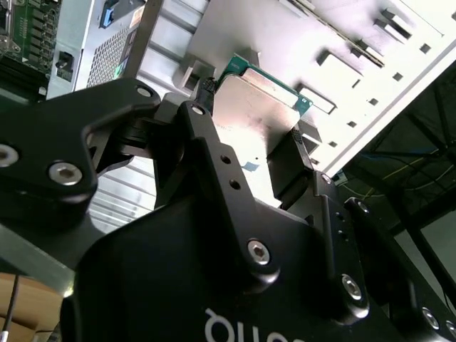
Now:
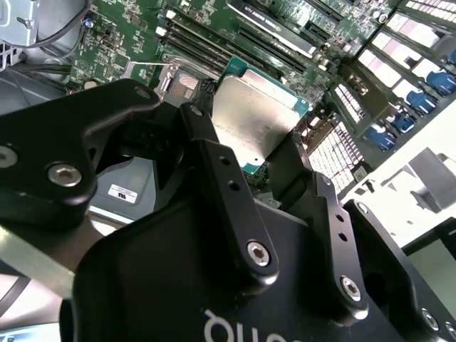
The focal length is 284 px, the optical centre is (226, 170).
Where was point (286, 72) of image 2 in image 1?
out of view
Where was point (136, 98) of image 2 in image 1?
on the gripper
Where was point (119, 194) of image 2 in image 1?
out of view
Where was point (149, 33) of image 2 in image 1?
out of view
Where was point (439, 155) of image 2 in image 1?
[298, 85]
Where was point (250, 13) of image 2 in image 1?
out of view
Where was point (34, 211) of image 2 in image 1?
on the gripper
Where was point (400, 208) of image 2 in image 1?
hidden
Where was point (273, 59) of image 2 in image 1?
out of view
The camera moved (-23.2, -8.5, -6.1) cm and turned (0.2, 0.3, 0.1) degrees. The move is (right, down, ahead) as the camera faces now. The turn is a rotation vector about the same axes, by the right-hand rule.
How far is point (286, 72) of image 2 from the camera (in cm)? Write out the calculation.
Match in image 1: out of view, so can't triangulate
Estimated depth ≈ 33.4 cm
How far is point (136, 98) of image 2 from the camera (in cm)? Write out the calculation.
Match in image 1: it moves with the camera, so can't triangulate
Estimated depth ≈ 10.2 cm
